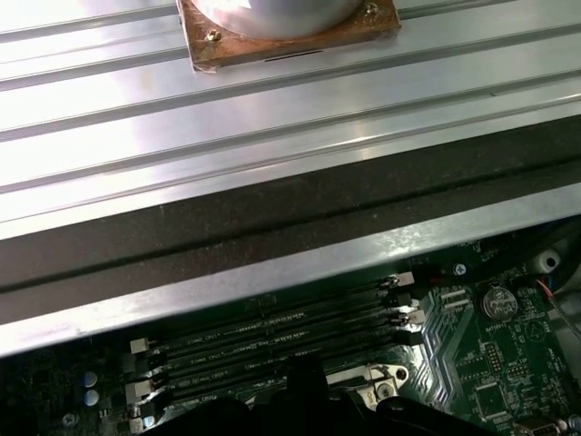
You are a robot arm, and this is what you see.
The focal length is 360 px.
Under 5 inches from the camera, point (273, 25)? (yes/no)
no
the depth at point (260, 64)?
From the lens, point (260, 64) is about 26.4 centimetres away.
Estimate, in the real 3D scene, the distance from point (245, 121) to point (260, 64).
The vector from point (245, 121) to point (260, 64) has a length of 4.7 centimetres.
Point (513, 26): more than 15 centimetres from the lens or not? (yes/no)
yes
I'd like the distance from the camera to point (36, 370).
The distance between the lens and point (36, 370) is 19.1 centimetres.
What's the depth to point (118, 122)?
The z-distance from the camera to point (118, 122) is 25.0 centimetres.
